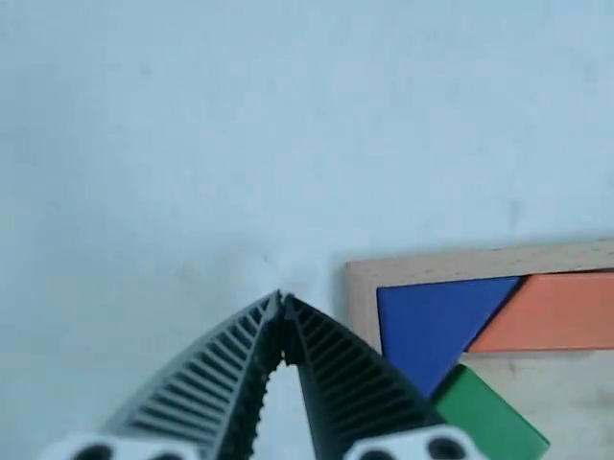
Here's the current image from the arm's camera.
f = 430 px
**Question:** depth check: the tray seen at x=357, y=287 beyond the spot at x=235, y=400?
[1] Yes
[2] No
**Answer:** 1

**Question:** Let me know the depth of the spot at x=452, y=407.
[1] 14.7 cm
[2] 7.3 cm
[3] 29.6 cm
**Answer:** 1

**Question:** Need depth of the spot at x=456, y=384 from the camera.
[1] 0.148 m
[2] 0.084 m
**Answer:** 1

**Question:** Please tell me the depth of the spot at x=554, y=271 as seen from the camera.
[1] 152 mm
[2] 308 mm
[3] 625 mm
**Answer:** 1

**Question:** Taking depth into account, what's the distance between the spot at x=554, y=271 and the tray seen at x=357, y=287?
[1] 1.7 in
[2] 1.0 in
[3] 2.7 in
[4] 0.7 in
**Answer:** 3

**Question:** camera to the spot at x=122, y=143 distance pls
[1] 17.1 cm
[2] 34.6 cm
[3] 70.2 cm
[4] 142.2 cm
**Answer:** 1

